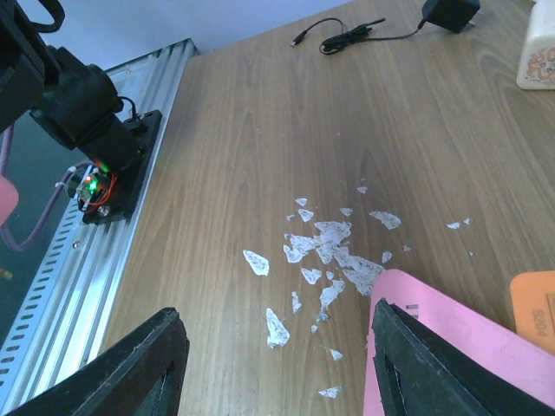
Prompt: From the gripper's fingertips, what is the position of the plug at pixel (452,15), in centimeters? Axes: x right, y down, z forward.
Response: (19.6, -25.3, 28.5)

